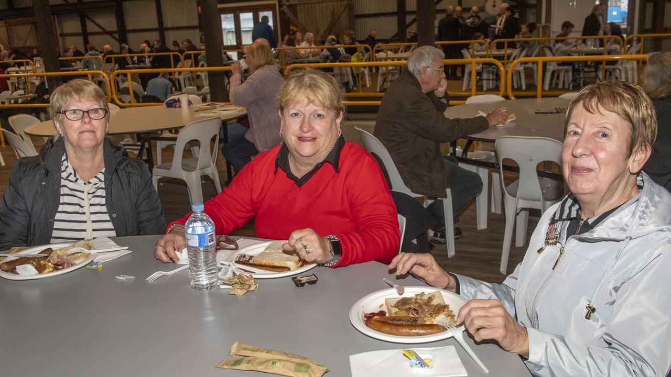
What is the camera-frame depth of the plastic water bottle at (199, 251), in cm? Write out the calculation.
Edge pixels: (197, 203), (205, 289)
Physical span across the view ≈ 24.3 cm
Span in the image = √((205 - 197)² + (289 - 203)²) = 86 px
Focal length ≈ 530 px
Depth = focal length · physical span / span in the image = 530 · 24.3 / 86 = 149.8 cm
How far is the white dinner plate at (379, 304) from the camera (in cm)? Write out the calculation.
Edge pixels: (348, 315), (457, 315)
Physical span across the view ≈ 26.4 cm
Span in the image = 457 - 348 = 109 px
Depth = focal length · physical span / span in the image = 530 · 26.4 / 109 = 128.4 cm
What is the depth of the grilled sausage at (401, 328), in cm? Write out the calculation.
Edge pixels: (366, 323), (445, 330)
Physical span across the view ≈ 17.7 cm
Span in the image = √((445 - 366)² + (330 - 323)²) = 79 px
Depth = focal length · physical span / span in the image = 530 · 17.7 / 79 = 118.7 cm
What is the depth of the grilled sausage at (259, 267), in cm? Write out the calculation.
Edge pixels: (234, 262), (290, 270)
Physical span across the view ≈ 16.4 cm
Span in the image = √((290 - 234)² + (270 - 262)²) = 57 px
Depth = focal length · physical span / span in the image = 530 · 16.4 / 57 = 152.5 cm
